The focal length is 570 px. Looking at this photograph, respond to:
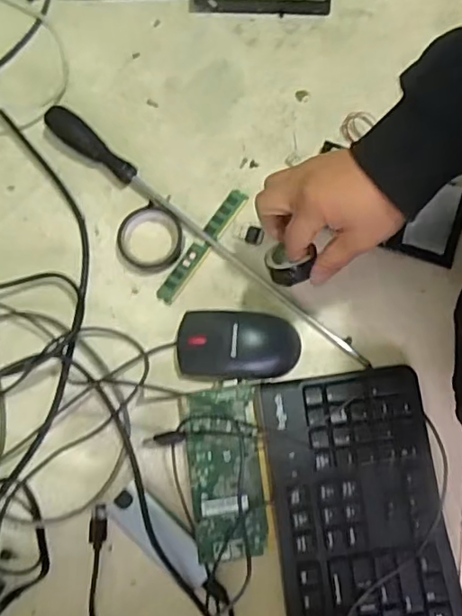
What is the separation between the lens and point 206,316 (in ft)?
1.724

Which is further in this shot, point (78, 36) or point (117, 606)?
point (78, 36)

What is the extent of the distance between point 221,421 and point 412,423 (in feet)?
0.552

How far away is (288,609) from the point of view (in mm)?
478

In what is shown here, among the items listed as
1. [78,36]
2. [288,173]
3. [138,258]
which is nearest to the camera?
[288,173]

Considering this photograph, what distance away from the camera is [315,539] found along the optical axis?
48.4 centimetres

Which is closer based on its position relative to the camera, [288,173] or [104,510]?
[288,173]

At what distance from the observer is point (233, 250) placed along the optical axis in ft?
1.822

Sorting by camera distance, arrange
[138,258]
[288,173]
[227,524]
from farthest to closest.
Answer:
1. [138,258]
2. [227,524]
3. [288,173]

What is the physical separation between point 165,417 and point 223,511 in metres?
0.099

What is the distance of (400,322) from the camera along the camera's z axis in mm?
529

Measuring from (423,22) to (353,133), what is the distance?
149mm

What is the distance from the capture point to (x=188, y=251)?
559mm

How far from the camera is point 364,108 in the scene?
22.59 inches

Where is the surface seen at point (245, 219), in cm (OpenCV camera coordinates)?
(1.7, -8.7, 55.9)

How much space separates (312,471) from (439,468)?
11.4cm

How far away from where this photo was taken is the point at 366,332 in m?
0.531

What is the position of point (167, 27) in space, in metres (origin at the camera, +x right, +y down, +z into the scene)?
(-0.064, -0.296, 0.607)

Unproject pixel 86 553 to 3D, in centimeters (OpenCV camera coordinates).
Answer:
(-11.9, 21.0, 51.2)

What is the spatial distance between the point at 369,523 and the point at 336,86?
16.81 inches

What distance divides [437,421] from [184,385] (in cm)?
23.3

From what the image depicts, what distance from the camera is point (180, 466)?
516 millimetres
